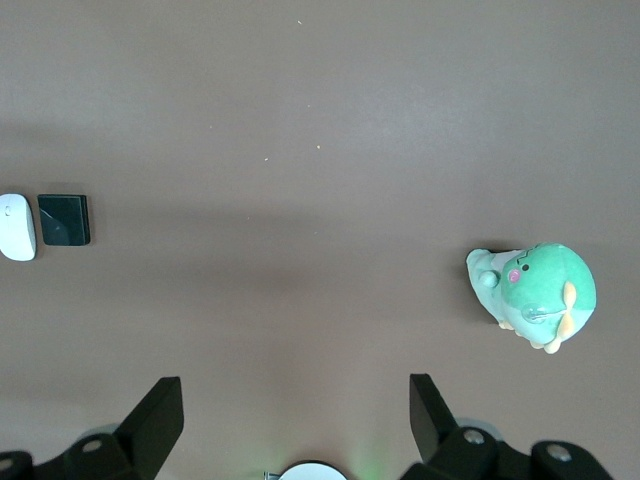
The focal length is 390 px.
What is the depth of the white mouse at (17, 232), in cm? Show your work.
Physical span ≈ 11.2 cm
Opposite edges: (17, 260), (18, 194)
Span in the image = √((18 − 17)² + (260 − 194)²) = 66 px
Distance from the camera = focal length × physical span ÷ span in the image = 390 × 11.2 ÷ 66 = 66.2 cm
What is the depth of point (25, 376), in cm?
70.7
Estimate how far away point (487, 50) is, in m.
0.545
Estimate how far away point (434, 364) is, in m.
0.650
